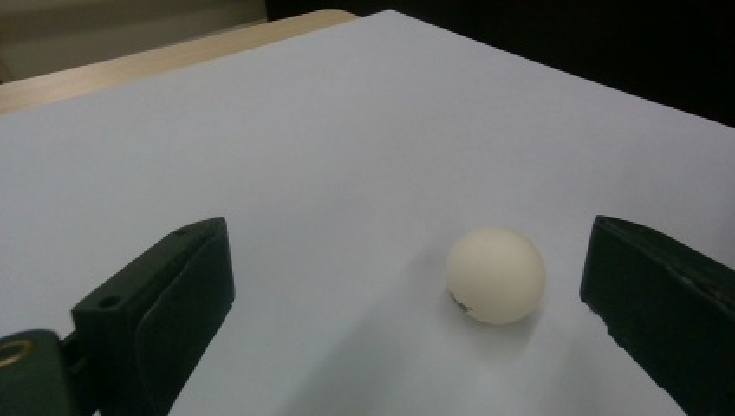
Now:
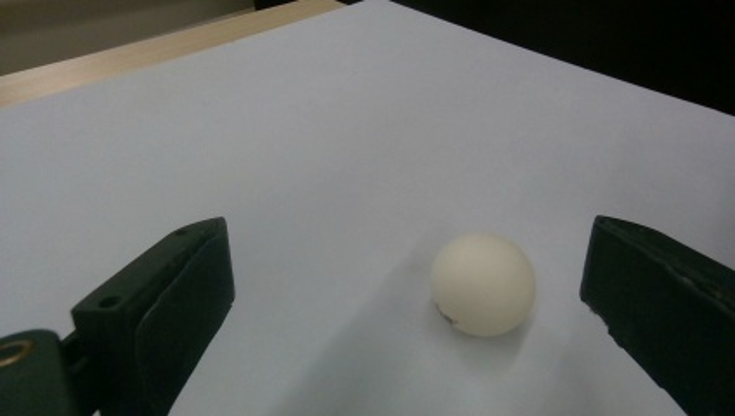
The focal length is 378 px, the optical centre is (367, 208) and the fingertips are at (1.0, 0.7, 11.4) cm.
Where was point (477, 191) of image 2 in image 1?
[488, 192]
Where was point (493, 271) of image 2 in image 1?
[506, 262]
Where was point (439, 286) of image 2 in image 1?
[454, 277]
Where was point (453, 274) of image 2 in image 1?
[468, 264]
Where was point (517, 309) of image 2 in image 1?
[528, 298]
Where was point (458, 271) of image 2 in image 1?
[473, 261]
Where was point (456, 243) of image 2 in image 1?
[471, 236]
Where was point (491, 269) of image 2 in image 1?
[505, 260]
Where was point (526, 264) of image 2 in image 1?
[537, 257]
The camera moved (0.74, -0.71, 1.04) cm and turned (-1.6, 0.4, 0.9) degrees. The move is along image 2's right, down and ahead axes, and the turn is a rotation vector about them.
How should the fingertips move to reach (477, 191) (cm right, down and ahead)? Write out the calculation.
In image 1: (488, 192)
Lens distortion: small, but the point shifts too little to triangulate reliably
Depth: about 21.8 cm
Right of the camera = (x - centre x) * depth / focal length = (477 - 367) * 21.8 / 378 = 6.3 cm
Down from the camera = (y - centre y) * depth / focal length = (191 - 208) * 21.8 / 378 = -1.0 cm
Offset = (right, down, depth) - fingertips = (6.3, -1.0, 21.8) - (1.0, 0.7, 11.4) = (5.3, -1.7, 10.4) cm
Between the fingers? no
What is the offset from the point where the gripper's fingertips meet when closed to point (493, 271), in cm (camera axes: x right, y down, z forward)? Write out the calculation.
In image 1: (506, 262)
Lens distortion: small
Without the rotation = (506, 262) rotated by (1.6, -0.4, -0.9) degrees = (503, 249)
Disparity in y = 249 - 271 = -22 px
Pixels from centre = 249 - 208 = 41 px
Depth = (focal length * move down - pixels from centre * move ahead) / disparity = (378 * (-0.71) - 41 * 1.04) / (-22) = (-268.38 - 42.64) / (-22) = -311.02 / (-22) = 14.1 cm
Right of the camera = (x - centre x) * depth / focal length = (493 - 367) * 14.1 / 378 = 4.7 cm
Down from the camera = (y - centre y) * depth / focal length = (271 - 208) * 14.1 / 378 = 2.4 cm
Offset = (right, down, depth) - fingertips = (4.7, 2.4, 14.1) - (1.0, 0.7, 11.4) = (3.7, 1.7, 2.7) cm
Between the fingers? no
